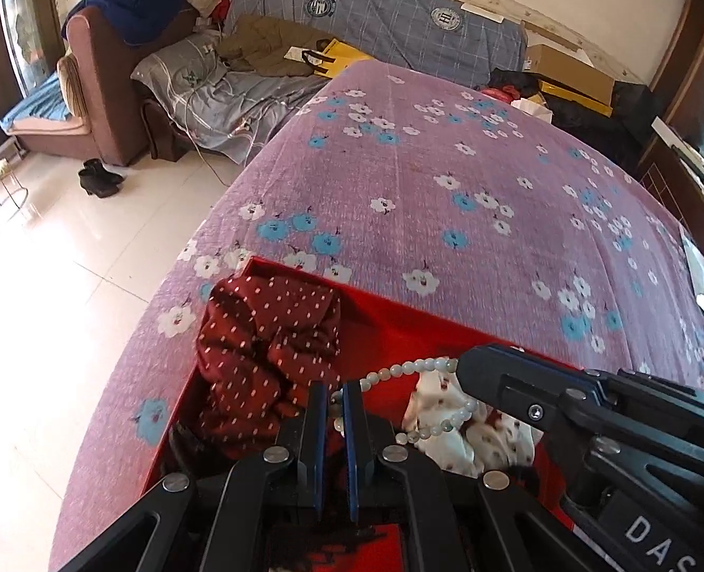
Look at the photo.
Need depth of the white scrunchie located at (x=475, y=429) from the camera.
157 mm.

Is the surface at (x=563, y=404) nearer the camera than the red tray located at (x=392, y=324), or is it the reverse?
The surface at (x=563, y=404).

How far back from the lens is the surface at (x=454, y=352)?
196 mm.

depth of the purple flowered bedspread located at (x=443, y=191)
296 mm.

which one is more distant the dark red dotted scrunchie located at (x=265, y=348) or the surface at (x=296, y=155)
The surface at (x=296, y=155).

